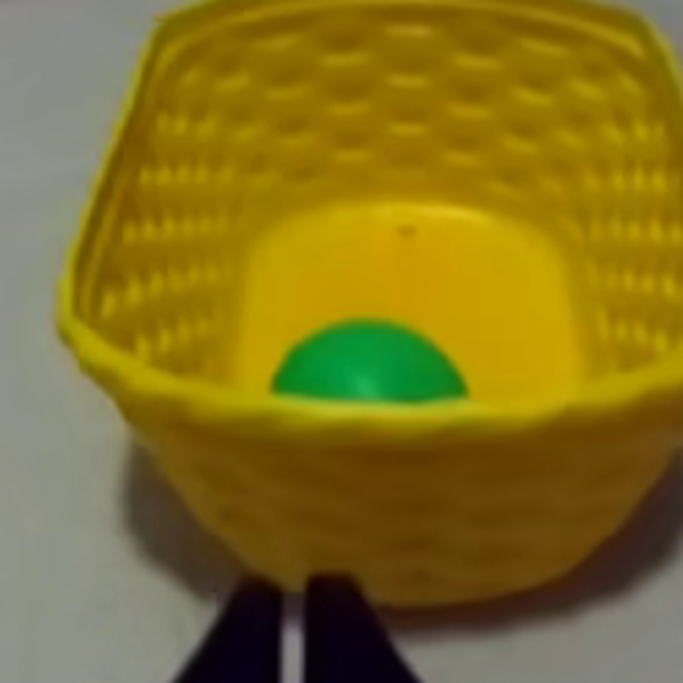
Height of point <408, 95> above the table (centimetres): 5
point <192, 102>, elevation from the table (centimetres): 7
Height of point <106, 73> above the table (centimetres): 0
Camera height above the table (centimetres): 28
